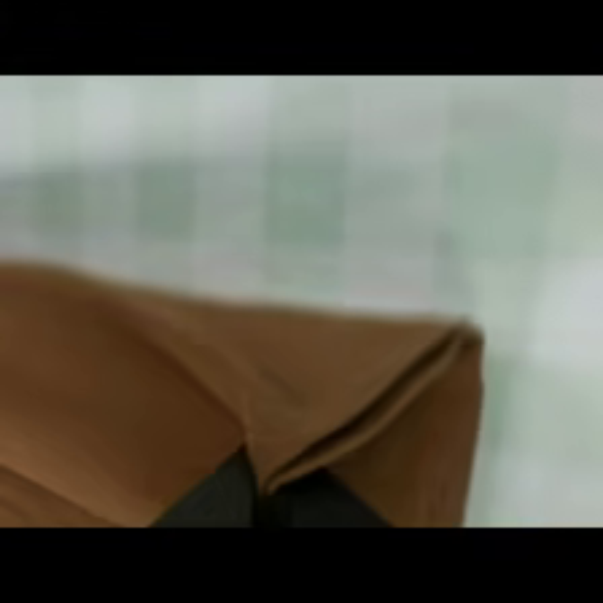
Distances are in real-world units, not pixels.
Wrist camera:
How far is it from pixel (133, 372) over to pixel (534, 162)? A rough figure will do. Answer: 0.17 m
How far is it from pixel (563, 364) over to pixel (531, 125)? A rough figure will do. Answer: 0.08 m
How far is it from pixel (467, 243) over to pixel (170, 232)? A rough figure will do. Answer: 0.14 m
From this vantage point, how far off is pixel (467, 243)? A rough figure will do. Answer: 0.23 m
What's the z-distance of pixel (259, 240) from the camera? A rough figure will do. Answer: 0.28 m
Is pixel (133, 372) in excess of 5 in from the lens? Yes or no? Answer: Yes
